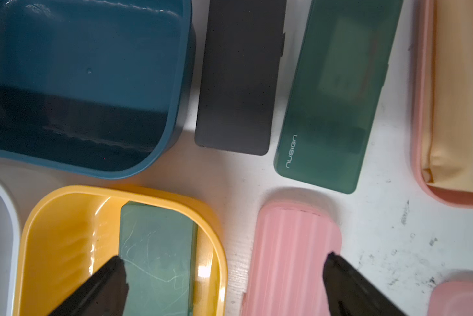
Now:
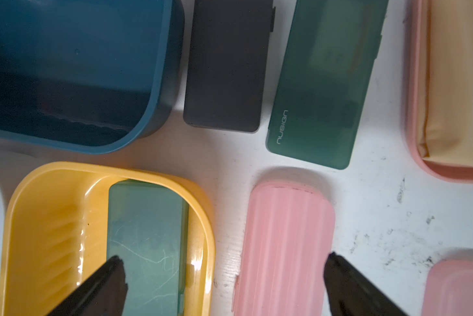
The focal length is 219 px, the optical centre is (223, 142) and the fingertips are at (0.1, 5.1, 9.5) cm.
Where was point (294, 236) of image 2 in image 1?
[302, 256]
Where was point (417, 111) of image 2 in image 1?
[421, 137]
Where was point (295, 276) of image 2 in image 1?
[302, 294]
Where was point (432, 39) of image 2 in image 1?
[437, 69]
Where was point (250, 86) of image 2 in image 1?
[261, 110]
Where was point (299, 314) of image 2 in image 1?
out of view
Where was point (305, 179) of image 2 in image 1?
[312, 200]
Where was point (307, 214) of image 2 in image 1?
[314, 235]
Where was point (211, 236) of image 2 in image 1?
[222, 258]
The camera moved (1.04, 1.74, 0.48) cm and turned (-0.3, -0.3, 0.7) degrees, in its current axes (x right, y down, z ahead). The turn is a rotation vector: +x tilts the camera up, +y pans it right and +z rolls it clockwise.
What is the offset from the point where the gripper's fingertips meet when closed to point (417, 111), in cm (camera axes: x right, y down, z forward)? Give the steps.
Same point in image 1: (421, 137)
Lens distortion: small
Corrected for the turn = (421, 137) rotated by (0.3, 0.3, -0.7) degrees = (423, 133)
Shift in y = 133 - 111 = 22 px
Pixels from centre = 133 - 142 = -9 px
Depth = (focal length · move down - pixels from centre · move ahead) / shift = (219 · 1.74 - (-9) · 0.48) / 22 = (381.06 - (-4.32)) / 22 = 385.38 / 22 = 17.5 cm
Right of the camera ≈ 15.5 cm
Down from the camera ≈ -2.3 cm
From the fingertips = (right, down, depth) - fingertips = (15.5, -2.3, 17.5) - (0.1, 5.1, 9.5) = (15.4, -7.4, 8.0) cm
Is that point where the fingertips would close? no
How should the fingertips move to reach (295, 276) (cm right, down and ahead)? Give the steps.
Same point in image 1: (302, 294)
Lens distortion: small, but non-square pixels can throw off triangulation
Depth ≈ 19.6 cm
Right of the camera ≈ 6.5 cm
Down from the camera ≈ 11.3 cm
From the fingertips = (right, down, depth) - fingertips = (6.5, 11.3, 19.6) - (0.1, 5.1, 9.5) = (6.4, 6.2, 10.1) cm
Is that point where the fingertips would close? no
